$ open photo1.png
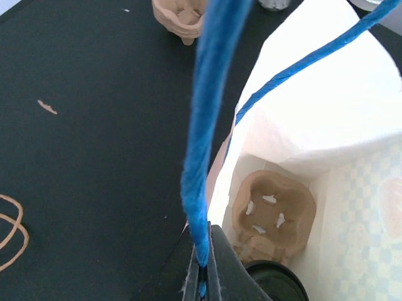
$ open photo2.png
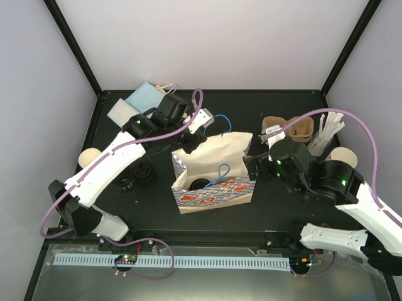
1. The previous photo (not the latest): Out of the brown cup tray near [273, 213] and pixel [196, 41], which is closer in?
the brown cup tray near [273, 213]
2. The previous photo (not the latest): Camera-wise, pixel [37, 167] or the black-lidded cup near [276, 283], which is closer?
the black-lidded cup near [276, 283]
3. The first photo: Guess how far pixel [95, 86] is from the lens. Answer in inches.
about 16.2 inches
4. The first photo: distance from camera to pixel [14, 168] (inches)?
about 14.2 inches
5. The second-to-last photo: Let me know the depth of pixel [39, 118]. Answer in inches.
about 15.2 inches
